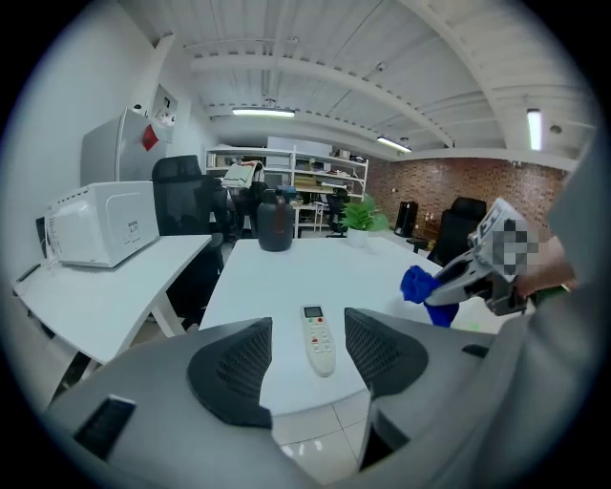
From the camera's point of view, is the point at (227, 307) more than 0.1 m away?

Yes.

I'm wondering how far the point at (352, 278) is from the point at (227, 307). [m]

Approximately 0.32 m.

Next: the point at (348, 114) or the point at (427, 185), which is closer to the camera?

The point at (348, 114).

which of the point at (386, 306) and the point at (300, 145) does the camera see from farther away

The point at (300, 145).

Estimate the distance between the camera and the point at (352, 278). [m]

Approximately 0.39 m.

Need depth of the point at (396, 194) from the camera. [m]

Approximately 4.46 m.

